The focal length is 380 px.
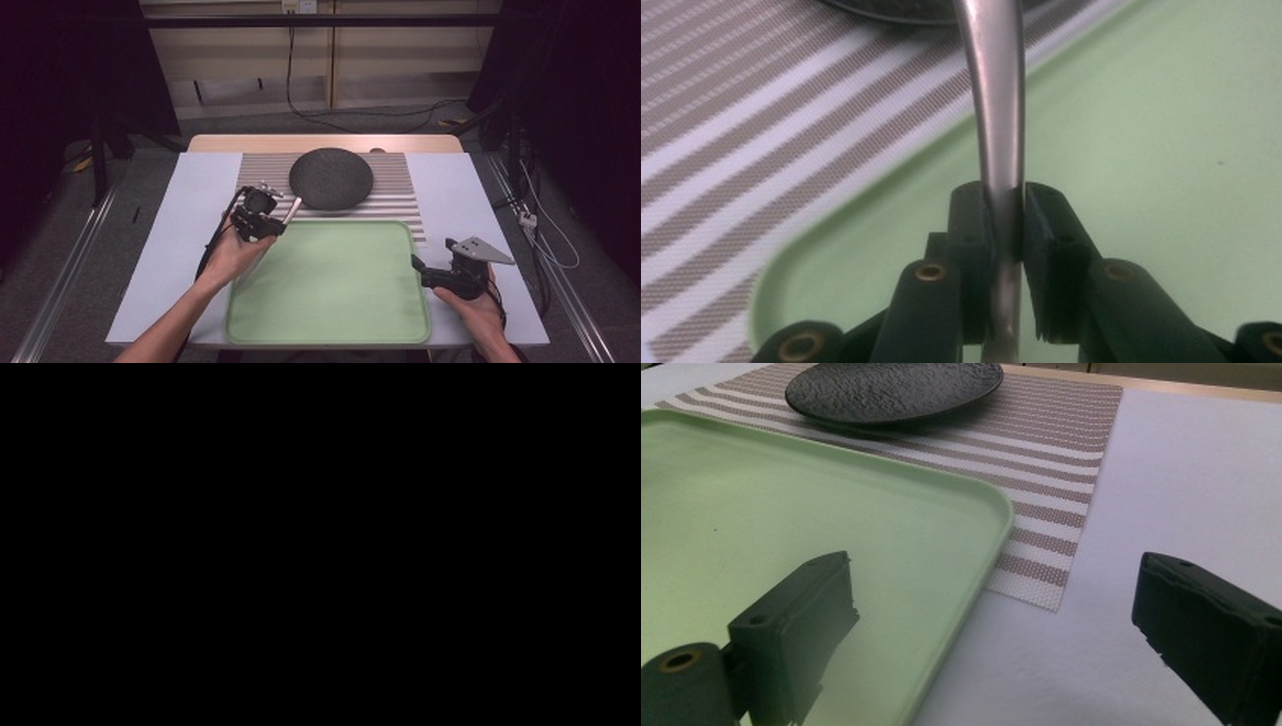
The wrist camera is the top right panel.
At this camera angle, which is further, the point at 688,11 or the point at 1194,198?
the point at 688,11

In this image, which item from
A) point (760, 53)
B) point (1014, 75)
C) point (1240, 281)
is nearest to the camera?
point (1014, 75)

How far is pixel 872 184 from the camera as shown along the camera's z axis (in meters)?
0.167

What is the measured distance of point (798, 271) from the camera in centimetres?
16.3

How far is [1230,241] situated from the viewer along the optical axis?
0.171m

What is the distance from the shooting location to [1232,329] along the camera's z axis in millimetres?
160

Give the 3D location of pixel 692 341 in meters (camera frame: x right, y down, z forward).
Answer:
(-0.114, 0.068, 0.157)

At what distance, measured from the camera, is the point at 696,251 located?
0.169 m

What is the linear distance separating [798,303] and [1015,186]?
4.59 inches

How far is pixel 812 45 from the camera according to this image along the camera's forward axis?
0.202 metres

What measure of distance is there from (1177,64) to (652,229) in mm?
272

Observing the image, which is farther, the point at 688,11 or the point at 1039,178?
the point at 688,11

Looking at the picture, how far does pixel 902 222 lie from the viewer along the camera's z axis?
0.171m

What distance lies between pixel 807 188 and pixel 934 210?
0.062 meters

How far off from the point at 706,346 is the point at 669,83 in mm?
133

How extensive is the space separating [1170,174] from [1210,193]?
2.1cm

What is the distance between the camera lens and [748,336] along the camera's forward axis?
14.8 cm

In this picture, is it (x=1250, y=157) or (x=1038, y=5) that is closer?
(x=1250, y=157)

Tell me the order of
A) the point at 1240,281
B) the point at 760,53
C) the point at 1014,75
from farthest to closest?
1. the point at 760,53
2. the point at 1240,281
3. the point at 1014,75

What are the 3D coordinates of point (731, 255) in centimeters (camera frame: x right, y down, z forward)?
(-10.3, 3.3, 16.9)

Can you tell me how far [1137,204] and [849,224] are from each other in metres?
0.134

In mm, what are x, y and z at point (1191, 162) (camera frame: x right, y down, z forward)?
(114, -9, 182)

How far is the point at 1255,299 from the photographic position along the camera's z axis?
164 millimetres
